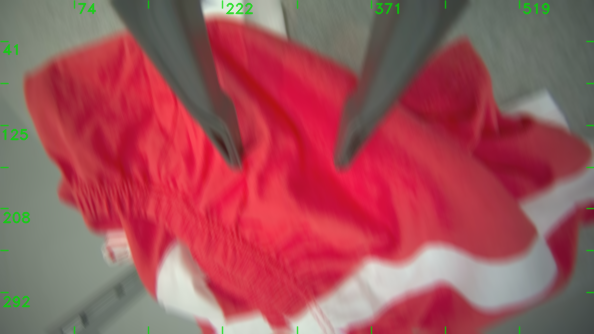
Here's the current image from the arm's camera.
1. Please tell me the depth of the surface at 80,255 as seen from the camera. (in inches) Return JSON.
{"estimate_in": 17}
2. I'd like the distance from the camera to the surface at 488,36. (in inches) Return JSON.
{"estimate_in": 4}
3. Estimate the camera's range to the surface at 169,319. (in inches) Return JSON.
{"estimate_in": 18}
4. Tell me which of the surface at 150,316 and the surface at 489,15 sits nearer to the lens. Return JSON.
{"estimate": "surface at 489,15"}
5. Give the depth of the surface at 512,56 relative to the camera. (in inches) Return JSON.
{"estimate_in": 4}
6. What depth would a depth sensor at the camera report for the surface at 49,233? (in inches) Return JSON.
{"estimate_in": 17}
